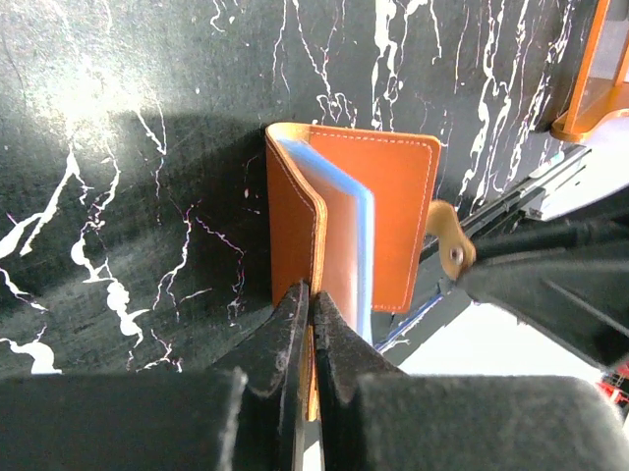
**What's the z-distance of the surface at (167, 74) from the camera?**
15.0 cm.

**Is it the surface at (455, 39) or the surface at (99, 426) that's closer to the camera?**
The surface at (99, 426).

**Say the depth of the surface at (93, 226).**
15.1 cm.

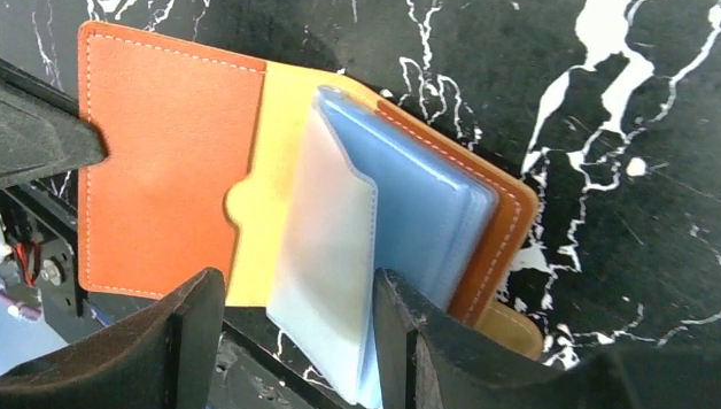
**What's the z-distance of the surface at (403, 365) from the camera?**
9.4 cm.

**Is it the surface at (704, 45) or the surface at (479, 156) that's closer to the camera?**
The surface at (704, 45).

**Say the depth of the surface at (184, 211).**
17.6 cm.

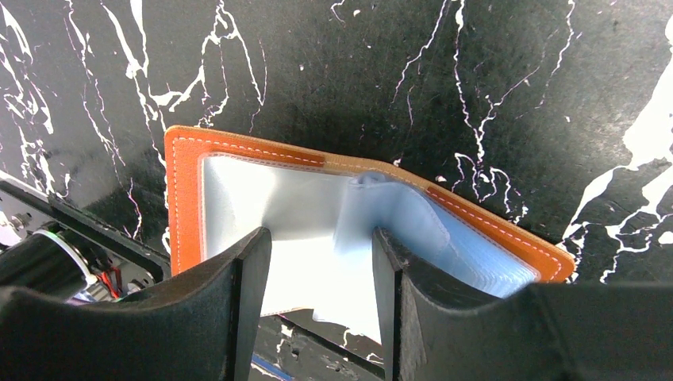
**What's the z-distance of the surface at (70, 93) from the camera?**
20.1 cm.

**Is it the surface at (217, 267) or the surface at (354, 287) that's closer to the camera?**
The surface at (217, 267).

**Say the depth of the surface at (278, 199).**
14.4 cm.

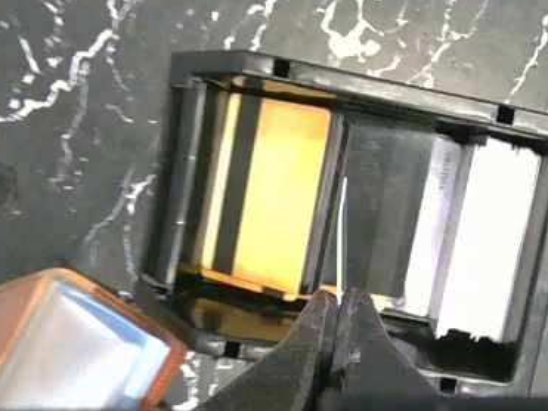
**What's the z-distance of the surface at (482, 167) from the camera?**
24.2 cm.

**Say the depth of the surface at (309, 8).**
28.3 cm.

